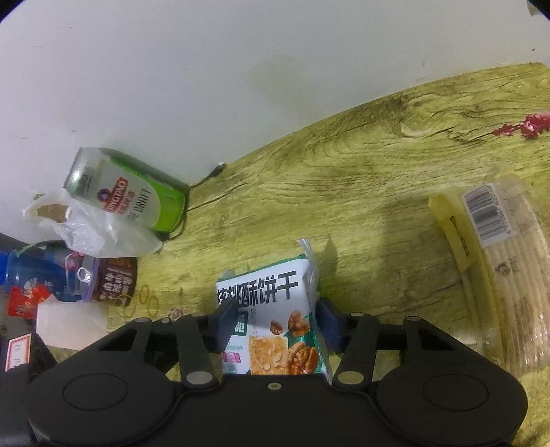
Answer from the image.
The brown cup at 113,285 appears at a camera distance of 336 mm.
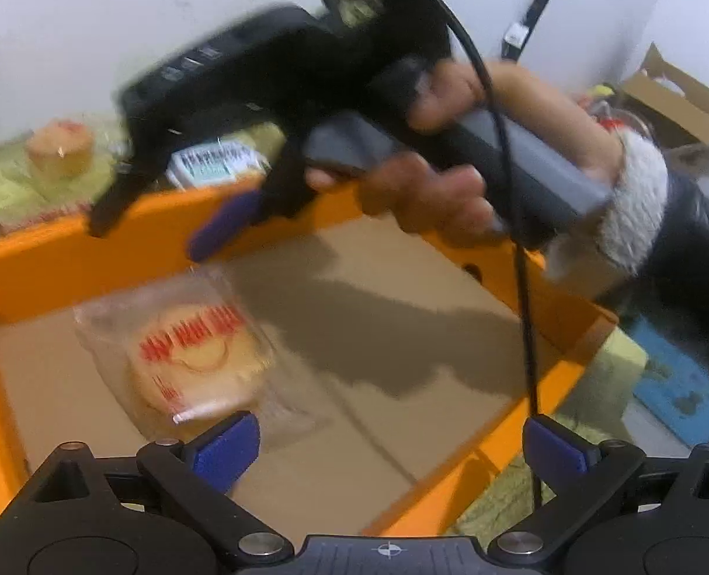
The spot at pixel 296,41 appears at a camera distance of 141 mm.
